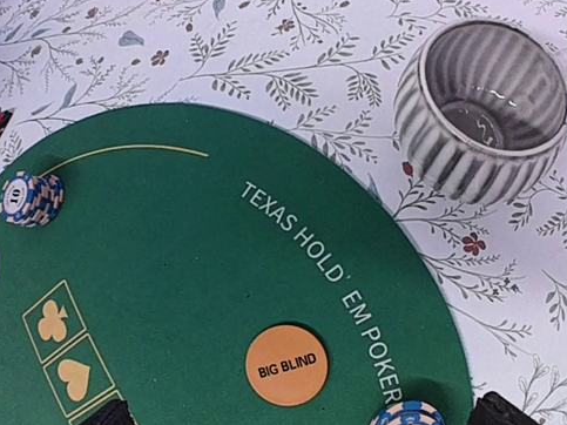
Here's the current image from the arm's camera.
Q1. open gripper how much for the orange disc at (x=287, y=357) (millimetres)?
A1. ~48mm

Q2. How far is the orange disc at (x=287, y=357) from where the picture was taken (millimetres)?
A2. ~224mm

